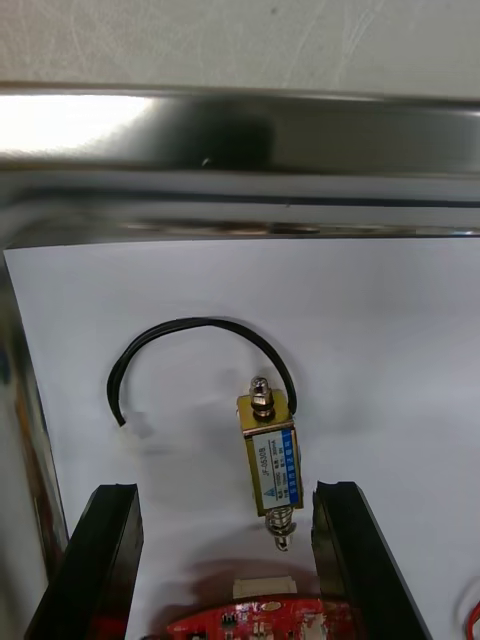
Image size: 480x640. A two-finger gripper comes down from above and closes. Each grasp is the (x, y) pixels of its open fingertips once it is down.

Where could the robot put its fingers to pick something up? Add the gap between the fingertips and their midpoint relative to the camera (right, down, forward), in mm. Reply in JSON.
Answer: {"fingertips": [[209, 469], [345, 444]], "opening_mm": 40, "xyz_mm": [14, 42, 113]}

